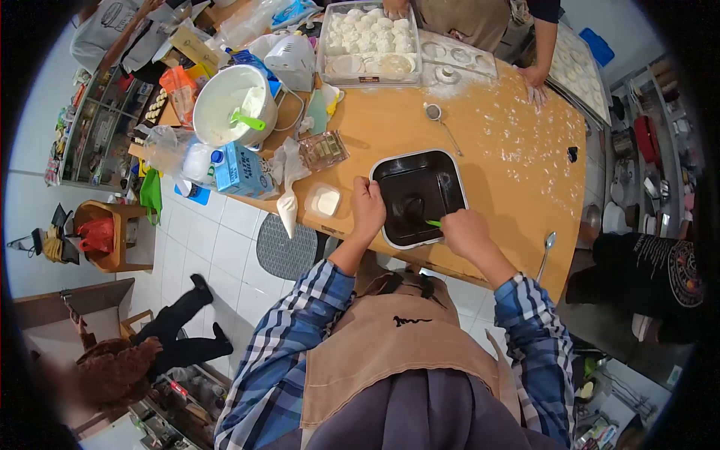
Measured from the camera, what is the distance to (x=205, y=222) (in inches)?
52.79

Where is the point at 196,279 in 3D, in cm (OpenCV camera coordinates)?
(-116.2, 37.8, 130.6)

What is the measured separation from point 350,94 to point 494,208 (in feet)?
1.584

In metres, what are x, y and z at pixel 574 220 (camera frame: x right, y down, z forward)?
(0.666, -0.018, 0.480)

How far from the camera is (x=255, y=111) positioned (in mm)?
468

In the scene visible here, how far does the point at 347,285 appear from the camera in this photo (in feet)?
1.221

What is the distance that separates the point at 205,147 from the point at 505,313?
628mm

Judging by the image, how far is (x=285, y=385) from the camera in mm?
184

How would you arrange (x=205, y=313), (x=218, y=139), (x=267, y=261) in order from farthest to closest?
(x=205, y=313) → (x=267, y=261) → (x=218, y=139)

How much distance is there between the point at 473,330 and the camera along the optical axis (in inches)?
45.54

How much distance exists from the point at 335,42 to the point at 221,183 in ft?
1.684

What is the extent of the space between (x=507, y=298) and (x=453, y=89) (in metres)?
0.551

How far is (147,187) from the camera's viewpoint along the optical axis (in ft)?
4.089

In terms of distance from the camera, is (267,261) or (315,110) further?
(267,261)

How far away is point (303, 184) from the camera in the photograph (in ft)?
1.813

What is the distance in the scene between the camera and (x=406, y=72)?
0.514 meters

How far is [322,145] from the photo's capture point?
1.773 feet

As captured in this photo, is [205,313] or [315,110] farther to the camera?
[205,313]

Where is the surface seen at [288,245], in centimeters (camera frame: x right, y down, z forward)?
(-28.0, 7.3, 86.8)

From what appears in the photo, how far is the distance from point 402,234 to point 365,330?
33.3 cm

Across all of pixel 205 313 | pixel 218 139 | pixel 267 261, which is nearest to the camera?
pixel 218 139

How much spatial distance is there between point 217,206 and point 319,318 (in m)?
1.359
